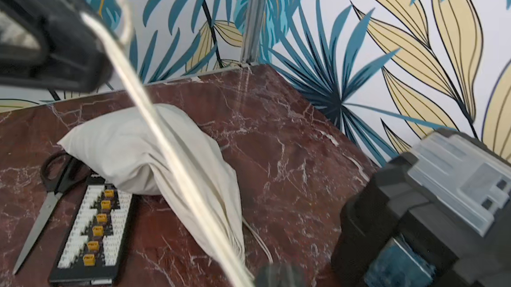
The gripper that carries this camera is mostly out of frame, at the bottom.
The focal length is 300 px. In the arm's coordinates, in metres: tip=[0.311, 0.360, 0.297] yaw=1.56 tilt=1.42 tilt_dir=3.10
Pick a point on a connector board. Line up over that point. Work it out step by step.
Connector board: at (94, 230)
Where the gripper would land: (279, 279)
Error right in the picture ≈ -0.168 m
Error up in the picture ≈ 0.167 m
Picture right, in the arm's axes = (cos(yaw), sin(yaw)) = (cos(1.56), sin(1.56)) = (0.011, 1.000)
Picture up, in the arm's axes = (-sin(yaw), cos(yaw)) = (-1.000, 0.011)
Move = error right × picture right + error up × picture up = -0.168 × (0.011, 1.000) + 0.167 × (-1.000, 0.011) = (-0.169, -0.166) m
Goal = tip + move = (0.311, 0.360) + (-0.169, -0.166) = (0.142, 0.194) m
Length of the move = √((-0.169)² + (-0.166)²) = 0.237 m
Lined up before the move (within 0.02 m)? 0.237 ≥ 0.02, so no
